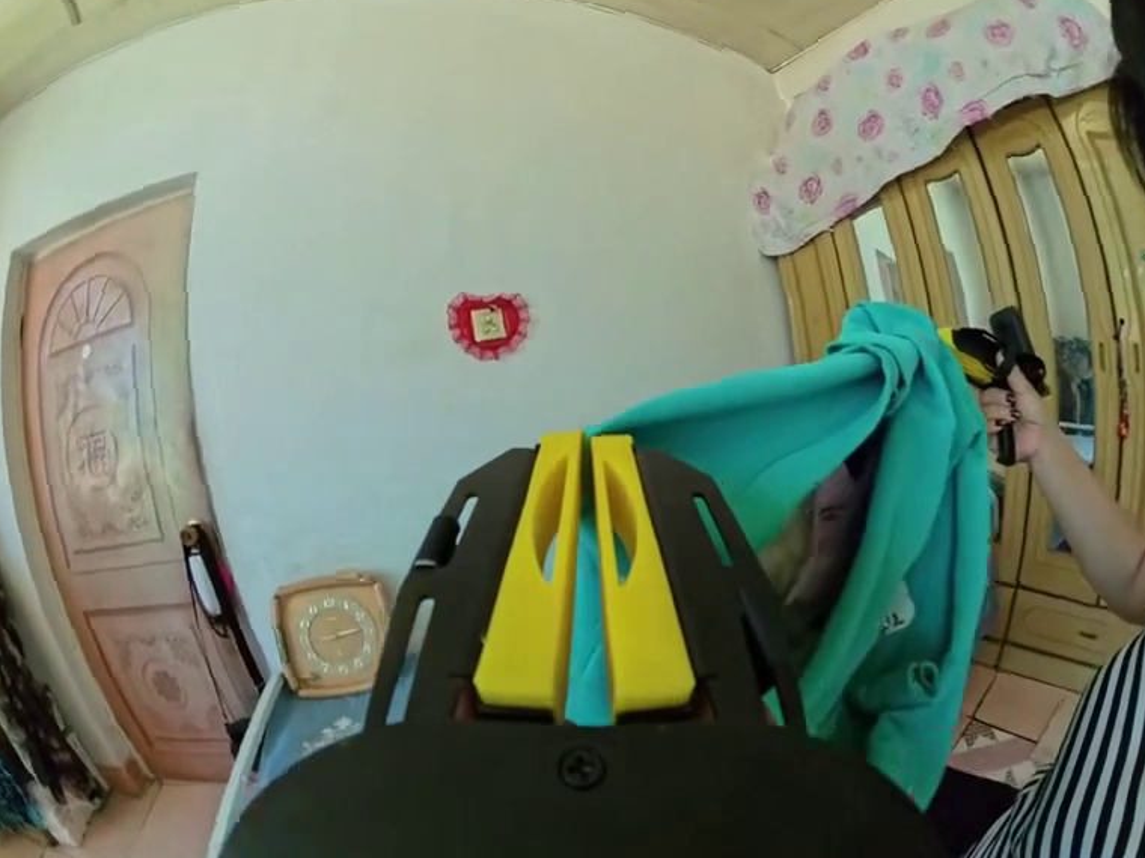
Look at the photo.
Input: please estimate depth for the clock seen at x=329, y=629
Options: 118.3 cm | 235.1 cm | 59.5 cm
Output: 118.3 cm
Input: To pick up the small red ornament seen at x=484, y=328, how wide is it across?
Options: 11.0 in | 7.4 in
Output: 11.0 in
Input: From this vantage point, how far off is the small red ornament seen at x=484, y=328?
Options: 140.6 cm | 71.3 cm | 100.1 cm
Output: 140.6 cm
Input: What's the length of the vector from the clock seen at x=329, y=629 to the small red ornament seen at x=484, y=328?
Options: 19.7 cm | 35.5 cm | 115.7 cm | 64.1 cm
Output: 115.7 cm
